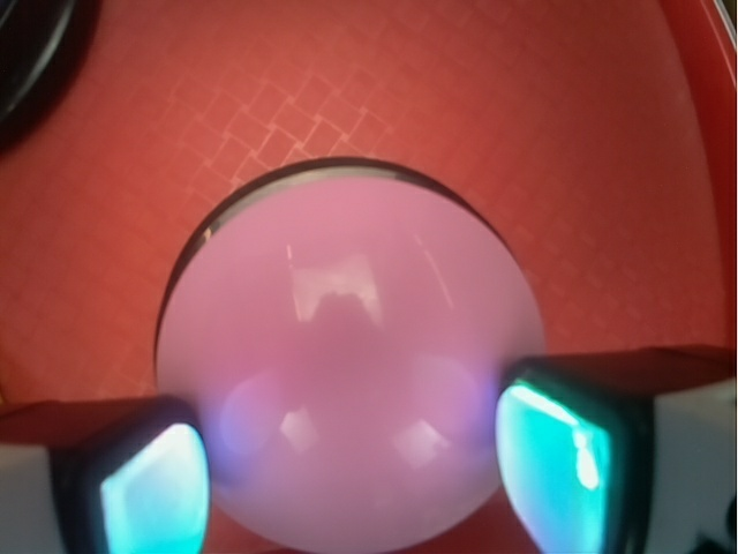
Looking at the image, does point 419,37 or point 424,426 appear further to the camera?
point 419,37

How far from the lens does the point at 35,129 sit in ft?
0.296

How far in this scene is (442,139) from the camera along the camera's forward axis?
3.96 inches

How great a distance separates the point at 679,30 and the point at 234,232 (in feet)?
0.487

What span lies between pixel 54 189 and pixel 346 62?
82 millimetres

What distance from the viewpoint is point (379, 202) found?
0.066 meters

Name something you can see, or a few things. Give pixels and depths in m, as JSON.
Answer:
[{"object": "pink button", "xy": [347, 369], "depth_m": 0.066}]

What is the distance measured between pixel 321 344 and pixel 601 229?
91mm

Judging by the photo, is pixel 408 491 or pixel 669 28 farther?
pixel 669 28

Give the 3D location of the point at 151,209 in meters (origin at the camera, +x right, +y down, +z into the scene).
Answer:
(-0.050, -0.018, 0.094)

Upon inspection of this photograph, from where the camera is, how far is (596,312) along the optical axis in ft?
0.350

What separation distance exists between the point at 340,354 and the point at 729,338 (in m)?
0.135

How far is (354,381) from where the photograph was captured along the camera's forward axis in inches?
2.62

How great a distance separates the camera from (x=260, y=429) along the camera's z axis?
6.6 cm

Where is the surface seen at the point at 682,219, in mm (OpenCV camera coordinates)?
(102, -19, 108)

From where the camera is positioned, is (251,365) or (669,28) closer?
(251,365)

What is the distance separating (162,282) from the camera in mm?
95

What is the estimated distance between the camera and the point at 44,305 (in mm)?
93
